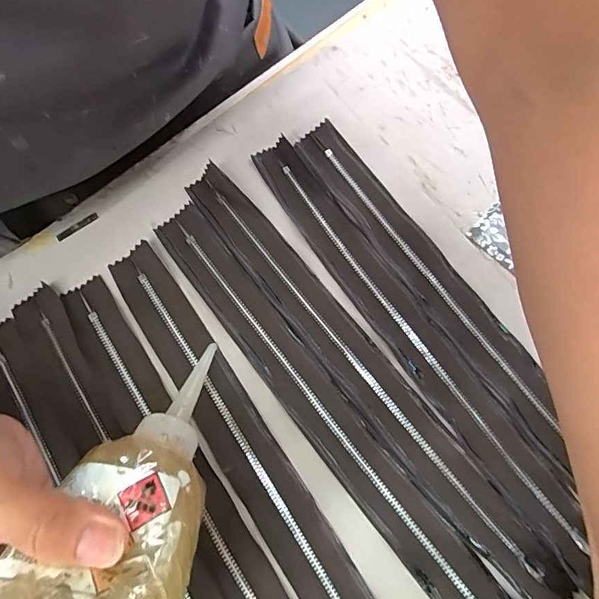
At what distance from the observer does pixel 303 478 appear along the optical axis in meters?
0.244

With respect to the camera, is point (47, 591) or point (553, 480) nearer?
point (47, 591)

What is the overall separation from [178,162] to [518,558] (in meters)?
0.311

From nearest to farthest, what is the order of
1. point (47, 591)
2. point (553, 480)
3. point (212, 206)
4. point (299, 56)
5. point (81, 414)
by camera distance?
point (47, 591), point (553, 480), point (81, 414), point (212, 206), point (299, 56)

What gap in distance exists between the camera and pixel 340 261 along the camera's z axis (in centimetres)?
27.7

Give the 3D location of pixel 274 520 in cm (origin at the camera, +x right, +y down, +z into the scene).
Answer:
(-1.3, 11.9, 23.8)

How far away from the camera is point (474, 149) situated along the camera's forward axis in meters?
0.294

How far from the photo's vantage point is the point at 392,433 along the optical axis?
9.70 inches

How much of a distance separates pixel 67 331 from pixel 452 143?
283 mm

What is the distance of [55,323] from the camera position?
27.0 centimetres

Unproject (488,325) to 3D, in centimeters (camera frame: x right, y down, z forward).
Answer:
(11.6, 1.5, 26.0)

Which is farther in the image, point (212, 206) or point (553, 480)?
point (212, 206)

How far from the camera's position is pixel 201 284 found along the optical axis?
27.7cm

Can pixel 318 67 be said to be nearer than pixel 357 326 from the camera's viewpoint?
No

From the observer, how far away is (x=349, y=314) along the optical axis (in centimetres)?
26.7

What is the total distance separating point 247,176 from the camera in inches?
11.65

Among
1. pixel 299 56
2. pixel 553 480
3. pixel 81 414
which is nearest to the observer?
pixel 553 480

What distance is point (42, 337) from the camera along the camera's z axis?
0.272m

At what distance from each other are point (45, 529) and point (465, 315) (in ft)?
0.753

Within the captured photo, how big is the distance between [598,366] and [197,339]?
0.675 ft

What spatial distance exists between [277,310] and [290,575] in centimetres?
14.2

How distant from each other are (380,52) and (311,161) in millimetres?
109

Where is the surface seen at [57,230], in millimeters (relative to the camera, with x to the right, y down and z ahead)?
(-161, -46, 290)
